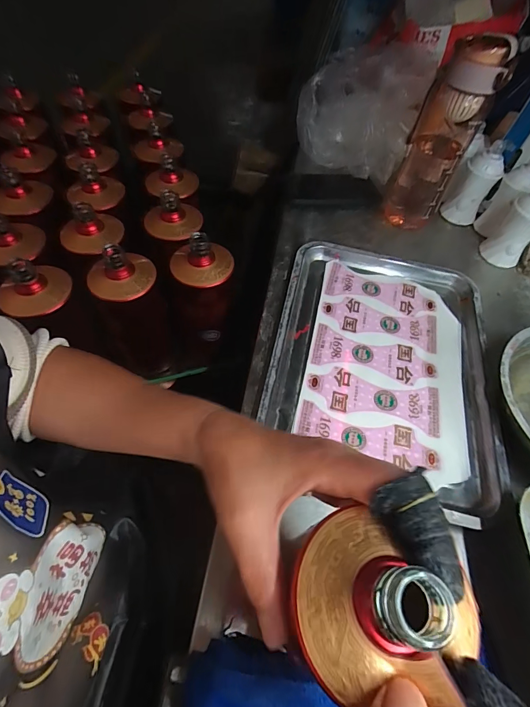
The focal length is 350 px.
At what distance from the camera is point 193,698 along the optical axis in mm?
233

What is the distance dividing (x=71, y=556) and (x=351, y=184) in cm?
65.4

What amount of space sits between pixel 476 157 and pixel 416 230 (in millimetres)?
141

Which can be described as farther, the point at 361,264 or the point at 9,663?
the point at 361,264

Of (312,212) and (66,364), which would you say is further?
(312,212)

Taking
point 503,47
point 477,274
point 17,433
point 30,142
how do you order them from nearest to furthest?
point 17,433, point 503,47, point 477,274, point 30,142

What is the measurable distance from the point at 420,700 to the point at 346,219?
57.2cm

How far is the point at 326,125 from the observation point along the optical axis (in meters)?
0.67

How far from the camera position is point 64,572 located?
0.23m

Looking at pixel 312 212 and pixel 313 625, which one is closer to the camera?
pixel 313 625

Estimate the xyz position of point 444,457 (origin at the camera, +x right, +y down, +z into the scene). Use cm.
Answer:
(19.0, 11.0, 37.1)

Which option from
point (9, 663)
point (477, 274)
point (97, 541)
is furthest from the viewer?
point (477, 274)

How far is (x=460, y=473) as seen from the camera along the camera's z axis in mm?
362

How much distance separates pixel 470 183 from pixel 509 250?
12.8cm

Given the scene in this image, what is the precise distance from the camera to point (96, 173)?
0.55 m

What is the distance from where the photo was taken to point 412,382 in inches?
16.55

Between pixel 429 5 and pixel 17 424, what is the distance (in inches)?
40.61

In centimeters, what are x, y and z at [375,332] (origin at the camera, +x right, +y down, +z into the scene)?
(14.4, -2.7, 46.1)

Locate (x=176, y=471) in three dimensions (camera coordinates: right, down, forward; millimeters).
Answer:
(-94, 126, 376)

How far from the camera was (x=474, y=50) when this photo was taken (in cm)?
42.4

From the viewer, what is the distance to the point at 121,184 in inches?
22.13

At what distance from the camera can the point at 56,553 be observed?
0.23m

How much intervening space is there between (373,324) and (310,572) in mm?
361
